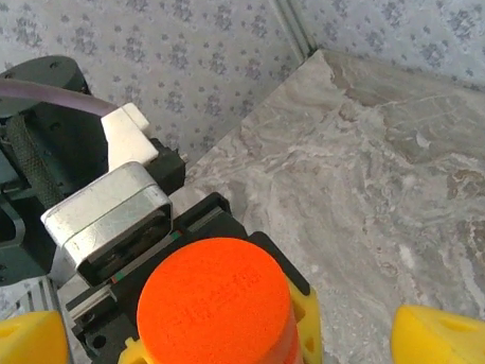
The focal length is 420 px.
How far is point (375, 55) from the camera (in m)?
0.74
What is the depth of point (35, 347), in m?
0.08
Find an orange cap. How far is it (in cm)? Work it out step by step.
Pixel: (216, 324)
Edges: (151, 358), (285, 281)
Apparent span = √((285 - 151)² + (358 - 281)²) = 155 px
True span ≈ 4.6 cm
Depth = focal length × true span / apparent span = 420 × 4.6 / 155 = 12.5 cm
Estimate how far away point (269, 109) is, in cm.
80.5
